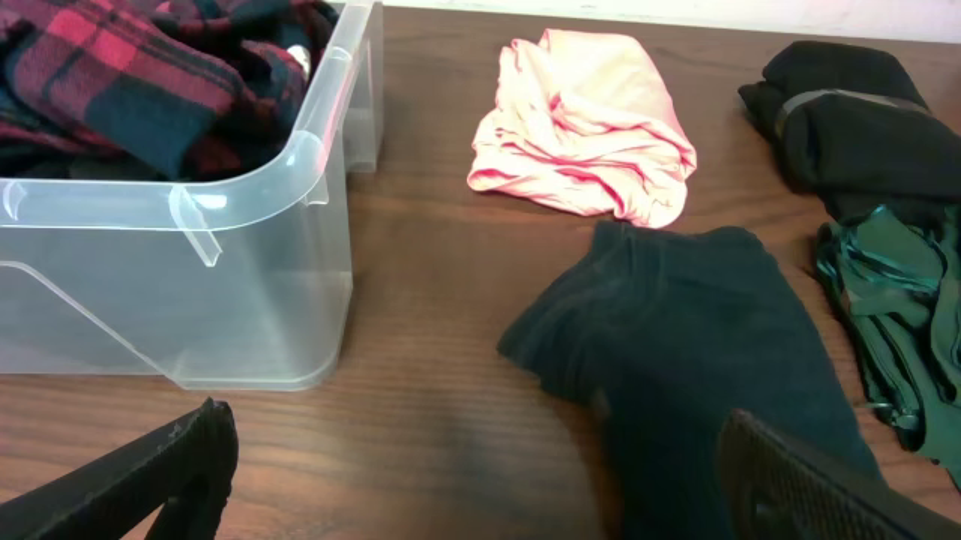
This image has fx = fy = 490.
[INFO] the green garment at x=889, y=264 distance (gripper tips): 27.0 centimetres
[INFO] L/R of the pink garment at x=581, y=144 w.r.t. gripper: Right
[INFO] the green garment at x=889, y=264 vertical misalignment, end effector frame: Down by 3.2 centimetres
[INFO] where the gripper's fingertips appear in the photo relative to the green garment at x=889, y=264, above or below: Below
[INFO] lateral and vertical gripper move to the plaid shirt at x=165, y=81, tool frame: Left by 12.1 centimetres, up by 5.9 centimetres
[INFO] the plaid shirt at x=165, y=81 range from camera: 18.7 centimetres
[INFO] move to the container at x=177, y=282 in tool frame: Left by 9.8 centimetres, up by 0.1 centimetres, forward by 6.9 centimetres
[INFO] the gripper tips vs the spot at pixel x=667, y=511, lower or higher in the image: Higher
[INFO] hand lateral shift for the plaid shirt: Left by 12.1 centimetres
